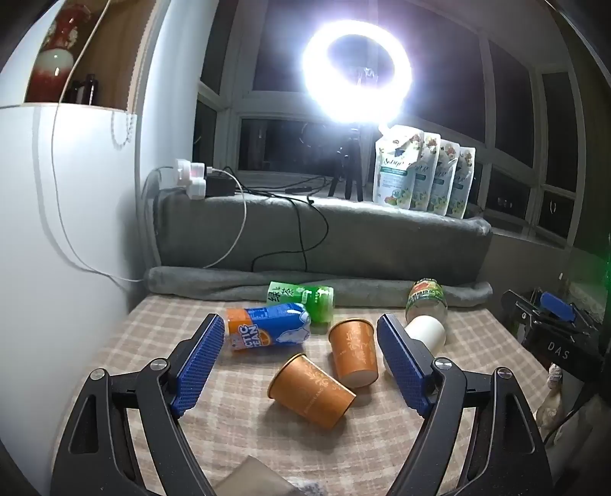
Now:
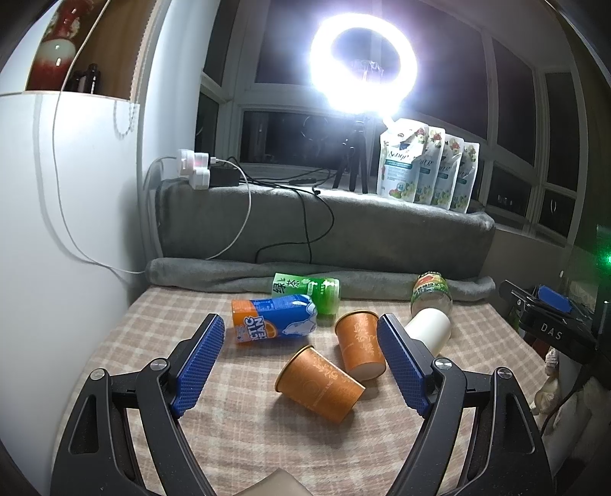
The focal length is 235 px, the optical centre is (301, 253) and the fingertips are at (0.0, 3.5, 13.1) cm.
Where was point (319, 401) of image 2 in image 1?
[310, 408]
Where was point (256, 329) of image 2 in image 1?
[250, 337]
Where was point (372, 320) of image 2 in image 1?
[365, 328]
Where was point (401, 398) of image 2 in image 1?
[396, 402]
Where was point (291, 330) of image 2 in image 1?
[285, 338]
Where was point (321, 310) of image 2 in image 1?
[315, 318]
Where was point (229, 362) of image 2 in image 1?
[224, 369]
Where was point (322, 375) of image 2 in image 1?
[313, 383]
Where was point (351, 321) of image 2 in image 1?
[344, 329]
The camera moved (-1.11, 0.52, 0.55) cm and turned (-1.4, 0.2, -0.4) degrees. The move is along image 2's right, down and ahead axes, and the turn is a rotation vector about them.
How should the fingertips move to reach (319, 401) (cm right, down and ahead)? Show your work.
Match in image 1: (310, 408)
Lens distortion: too large to triangulate
Depth ≈ 20.6 cm
Right of the camera ≈ 1.9 cm
Down from the camera ≈ 15.1 cm
From the fingertips = (right, down, depth) − fingertips = (1.9, 15.1, 20.6) − (0.0, 3.5, 13.1) = (1.9, 11.6, 7.5) cm
Is that point where the fingertips would close? no
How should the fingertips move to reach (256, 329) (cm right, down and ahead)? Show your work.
Match in image 1: (250, 337)
Lens distortion: small
Corrected for the turn = (250, 337) rotated by (1.4, -0.2, 0.4) degrees = (249, 330)
Disparity in x = 249 − 256 = -7 px, too small to triangulate
Depth ≈ 30.5 cm
Right of the camera ≈ -6.1 cm
Down from the camera ≈ 10.3 cm
From the fingertips = (right, down, depth) − fingertips = (-6.1, 10.3, 30.5) − (0.0, 3.5, 13.1) = (-6.1, 6.8, 17.4) cm
Is that point where the fingertips would close? no
